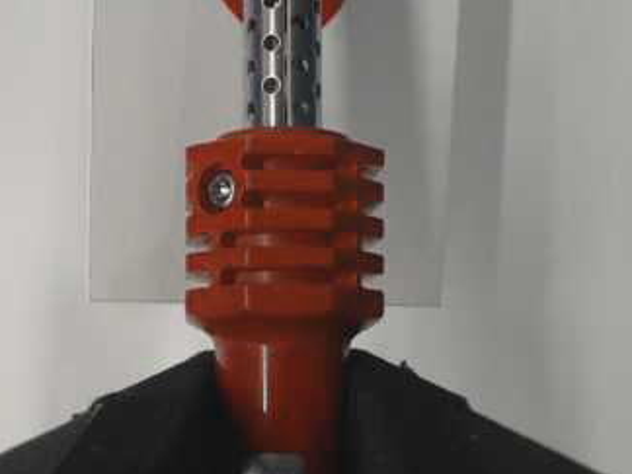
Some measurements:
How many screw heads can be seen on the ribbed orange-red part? There is one screw head visible.
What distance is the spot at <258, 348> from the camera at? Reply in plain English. The camera is 14.6 cm from the spot at <258, 348>.
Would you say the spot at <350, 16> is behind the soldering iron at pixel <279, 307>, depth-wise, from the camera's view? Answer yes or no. yes
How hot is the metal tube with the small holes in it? I can't tell its temperature from the photo.
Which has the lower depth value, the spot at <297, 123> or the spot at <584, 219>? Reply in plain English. Should be the spot at <297, 123>.
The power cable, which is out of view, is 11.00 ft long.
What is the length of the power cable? 11.00 ft
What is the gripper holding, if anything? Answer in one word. Tool
